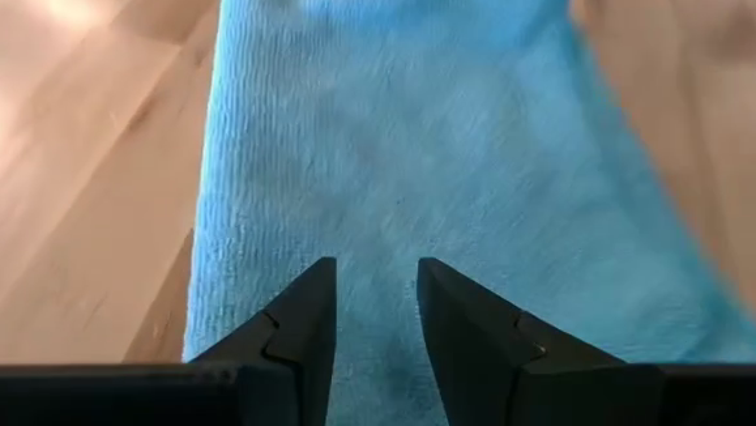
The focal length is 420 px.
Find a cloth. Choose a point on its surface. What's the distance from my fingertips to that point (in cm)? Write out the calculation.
Where the fingertips would meet: at (384, 279), depth ~ 11.0 cm
Cloth: at (375, 309), depth ~ 13.0 cm
Forward = object depth - fingertip depth = 13.0 - 11.0 = 2.0 cm
Right of the fingertips ~ -0.1 cm
Down from the fingertips ~ 1.3 cm
Straight-line distance = sqrt(forward**2 + right**2 + down**2) = sqrt(2.0**2 + (-0.1)**2 + 1.3**2) = 2.4 cm
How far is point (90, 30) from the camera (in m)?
0.191
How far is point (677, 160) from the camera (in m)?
0.172
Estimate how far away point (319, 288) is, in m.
0.085
